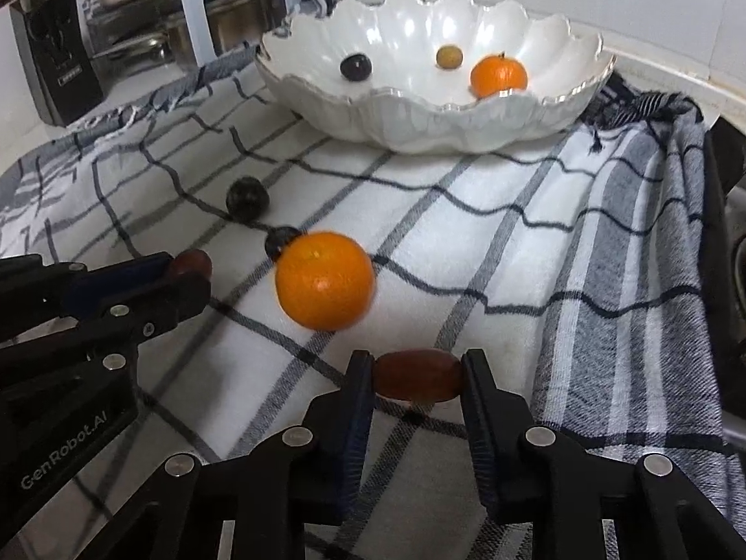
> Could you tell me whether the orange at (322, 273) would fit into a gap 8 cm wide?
yes
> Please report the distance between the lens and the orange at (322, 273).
16.0 cm
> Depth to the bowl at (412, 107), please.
19.5 cm
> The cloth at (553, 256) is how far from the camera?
20.6 cm
